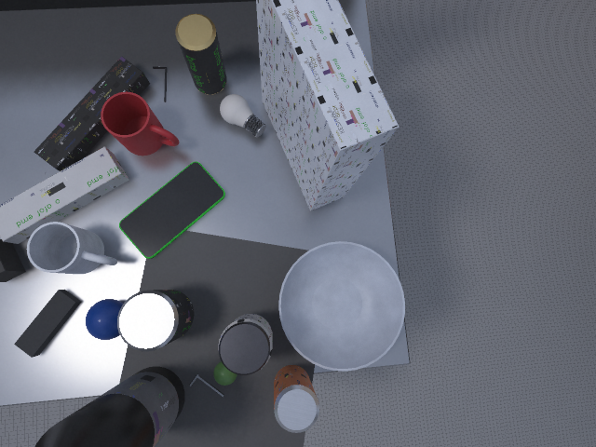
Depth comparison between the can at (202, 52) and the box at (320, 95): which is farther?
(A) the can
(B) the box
(A) the can
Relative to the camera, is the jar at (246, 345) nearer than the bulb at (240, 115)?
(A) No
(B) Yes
(B) Yes
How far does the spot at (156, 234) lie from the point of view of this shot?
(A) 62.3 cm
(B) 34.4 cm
(A) 62.3 cm
